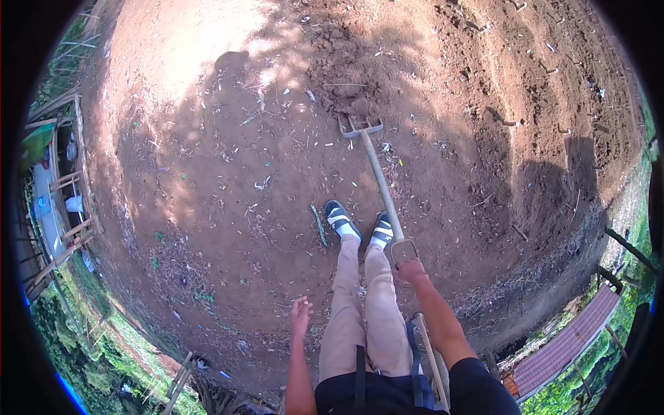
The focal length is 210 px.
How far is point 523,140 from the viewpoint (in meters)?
0.883

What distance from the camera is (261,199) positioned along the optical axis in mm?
1095

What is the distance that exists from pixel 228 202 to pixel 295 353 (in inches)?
36.55

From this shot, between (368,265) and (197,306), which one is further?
(197,306)

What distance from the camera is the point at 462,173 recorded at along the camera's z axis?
95.0 cm

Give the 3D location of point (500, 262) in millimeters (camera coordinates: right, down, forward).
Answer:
(1106, 372, 1129)

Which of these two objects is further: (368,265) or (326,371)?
(368,265)

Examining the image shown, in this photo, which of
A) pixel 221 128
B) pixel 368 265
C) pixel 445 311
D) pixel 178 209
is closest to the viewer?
pixel 445 311

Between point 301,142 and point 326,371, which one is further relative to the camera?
point 301,142

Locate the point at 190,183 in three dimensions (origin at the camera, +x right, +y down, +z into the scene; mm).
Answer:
(-909, -156, 1044)

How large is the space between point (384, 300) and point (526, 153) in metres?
1.227

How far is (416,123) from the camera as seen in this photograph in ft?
2.939

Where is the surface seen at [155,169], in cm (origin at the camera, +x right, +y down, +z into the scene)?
(-130.0, -27.5, 105.1)

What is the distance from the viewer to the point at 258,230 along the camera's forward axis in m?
1.167

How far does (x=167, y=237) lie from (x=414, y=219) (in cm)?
169.5

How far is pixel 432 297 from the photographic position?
44.5 centimetres

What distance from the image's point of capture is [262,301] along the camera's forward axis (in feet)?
4.287

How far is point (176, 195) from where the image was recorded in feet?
3.453

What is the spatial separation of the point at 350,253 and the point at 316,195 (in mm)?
344

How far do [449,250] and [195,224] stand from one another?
1552 millimetres

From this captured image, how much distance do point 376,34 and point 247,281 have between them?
1648mm

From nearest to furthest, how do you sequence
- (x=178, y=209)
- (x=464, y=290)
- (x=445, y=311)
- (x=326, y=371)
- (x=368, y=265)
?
(x=445, y=311), (x=326, y=371), (x=368, y=265), (x=178, y=209), (x=464, y=290)

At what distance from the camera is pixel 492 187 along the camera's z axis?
2.960 ft
